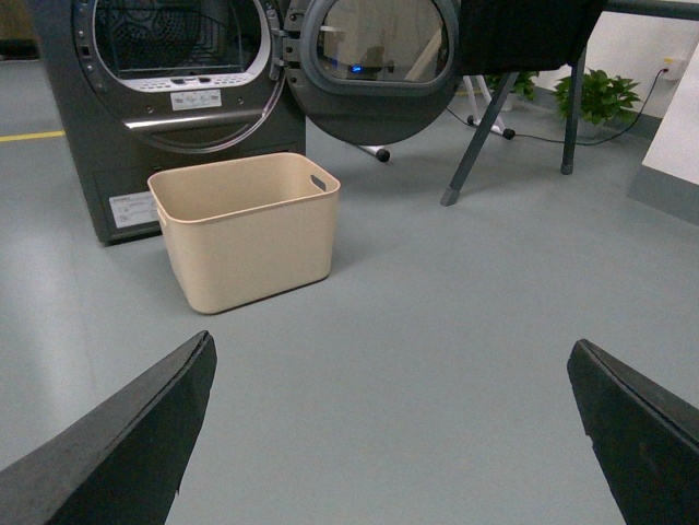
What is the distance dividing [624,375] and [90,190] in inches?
47.87

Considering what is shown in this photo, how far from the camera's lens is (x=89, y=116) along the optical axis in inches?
38.95

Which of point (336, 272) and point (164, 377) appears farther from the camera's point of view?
point (336, 272)

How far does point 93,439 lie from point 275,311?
2.968 ft

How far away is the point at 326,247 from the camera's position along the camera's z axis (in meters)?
1.046

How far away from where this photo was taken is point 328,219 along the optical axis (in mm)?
1004

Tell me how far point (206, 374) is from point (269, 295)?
37.31 inches

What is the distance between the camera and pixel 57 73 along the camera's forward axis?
0.928m

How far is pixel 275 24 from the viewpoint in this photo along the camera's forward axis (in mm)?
1106

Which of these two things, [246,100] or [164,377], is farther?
[246,100]

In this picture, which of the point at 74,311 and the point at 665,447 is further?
the point at 74,311

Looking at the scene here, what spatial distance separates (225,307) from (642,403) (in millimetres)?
952

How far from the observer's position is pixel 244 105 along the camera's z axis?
1.143m

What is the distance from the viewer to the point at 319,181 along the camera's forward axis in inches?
44.29

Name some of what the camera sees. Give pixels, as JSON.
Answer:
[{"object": "hamper", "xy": [252, 257]}]

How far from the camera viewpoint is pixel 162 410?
7.7cm

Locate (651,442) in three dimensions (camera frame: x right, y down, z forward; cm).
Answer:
(5.3, 3.1, 7.6)

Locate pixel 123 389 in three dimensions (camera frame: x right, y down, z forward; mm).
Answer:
(-40, 21, 76)
